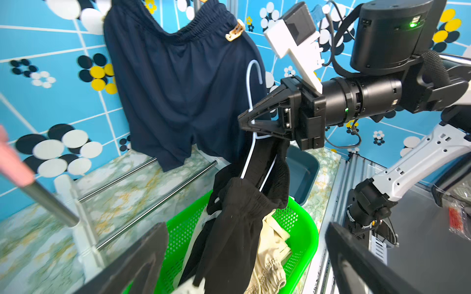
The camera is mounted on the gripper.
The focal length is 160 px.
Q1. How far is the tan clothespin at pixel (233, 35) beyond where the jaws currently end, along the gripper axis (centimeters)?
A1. That'd be 31.4 centimeters.

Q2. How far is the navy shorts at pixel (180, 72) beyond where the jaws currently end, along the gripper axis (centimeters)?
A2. That'd be 37.1 centimeters.

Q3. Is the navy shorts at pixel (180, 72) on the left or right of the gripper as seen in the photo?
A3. The answer is left.

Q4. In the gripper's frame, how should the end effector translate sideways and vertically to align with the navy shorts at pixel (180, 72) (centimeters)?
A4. Move the gripper 15.5 centimeters to the left and 4.0 centimeters up.

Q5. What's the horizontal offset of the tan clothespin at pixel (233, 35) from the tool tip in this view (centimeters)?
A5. 2.0 centimeters to the left, approximately.

